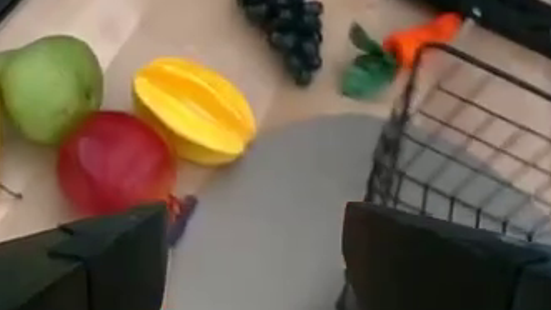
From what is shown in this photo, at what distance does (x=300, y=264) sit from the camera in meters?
0.46

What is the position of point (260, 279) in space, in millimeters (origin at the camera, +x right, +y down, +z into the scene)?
(-13, 99, 436)

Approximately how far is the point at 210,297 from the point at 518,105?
1.460 feet

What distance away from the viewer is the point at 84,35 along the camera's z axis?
0.52m

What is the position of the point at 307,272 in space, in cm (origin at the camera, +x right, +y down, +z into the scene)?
(2.5, 9.7, 45.5)

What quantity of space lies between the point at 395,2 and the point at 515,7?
0.15 metres

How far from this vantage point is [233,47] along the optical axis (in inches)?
22.90

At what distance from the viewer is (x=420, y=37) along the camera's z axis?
24.95 inches

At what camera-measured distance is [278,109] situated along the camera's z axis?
0.55 metres

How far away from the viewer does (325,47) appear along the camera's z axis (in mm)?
622

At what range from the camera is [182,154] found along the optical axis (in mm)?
451

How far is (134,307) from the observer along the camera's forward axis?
0.248 feet

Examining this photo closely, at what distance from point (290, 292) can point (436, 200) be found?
0.603 ft

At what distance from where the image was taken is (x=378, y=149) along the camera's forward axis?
0.55 meters

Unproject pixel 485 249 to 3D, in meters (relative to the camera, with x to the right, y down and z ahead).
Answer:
(0.026, 0.012, 0.072)

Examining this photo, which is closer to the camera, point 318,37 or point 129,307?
point 129,307

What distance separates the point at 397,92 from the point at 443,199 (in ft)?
0.44

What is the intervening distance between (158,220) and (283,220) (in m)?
0.38

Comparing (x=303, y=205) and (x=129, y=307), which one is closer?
(x=129, y=307)

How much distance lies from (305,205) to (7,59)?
0.28 metres

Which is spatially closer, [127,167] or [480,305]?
[480,305]

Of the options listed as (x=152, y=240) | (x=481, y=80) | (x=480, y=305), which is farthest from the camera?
(x=481, y=80)

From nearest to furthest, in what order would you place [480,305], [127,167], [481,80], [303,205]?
[480,305] → [127,167] → [303,205] → [481,80]
